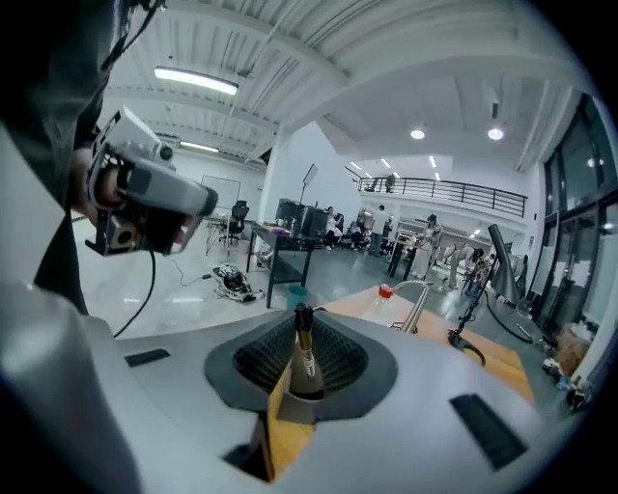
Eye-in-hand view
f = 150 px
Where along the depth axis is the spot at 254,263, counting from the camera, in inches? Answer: 106.3 in
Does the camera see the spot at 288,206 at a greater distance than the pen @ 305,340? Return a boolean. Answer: True
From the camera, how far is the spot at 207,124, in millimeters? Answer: 2594 mm
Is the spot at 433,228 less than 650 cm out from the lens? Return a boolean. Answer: True
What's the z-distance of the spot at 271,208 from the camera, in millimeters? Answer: 2903 mm
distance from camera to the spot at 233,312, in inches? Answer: 56.5 in
